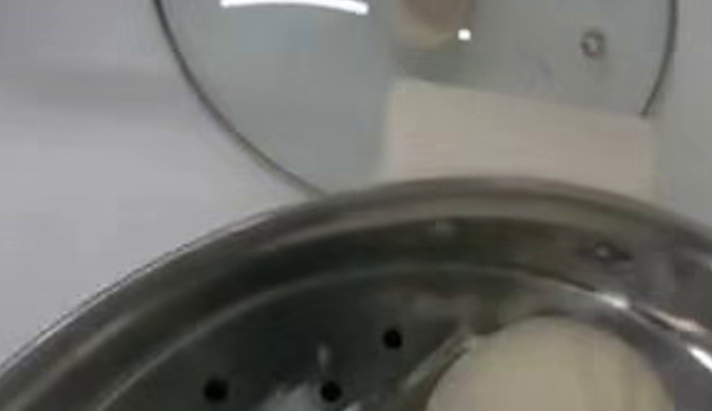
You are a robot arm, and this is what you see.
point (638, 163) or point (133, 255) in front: point (638, 163)
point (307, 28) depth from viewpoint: 17.6in
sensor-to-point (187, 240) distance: 16.5in
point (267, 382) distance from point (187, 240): 7.0in
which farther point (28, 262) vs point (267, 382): point (28, 262)
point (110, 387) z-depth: 9.6in
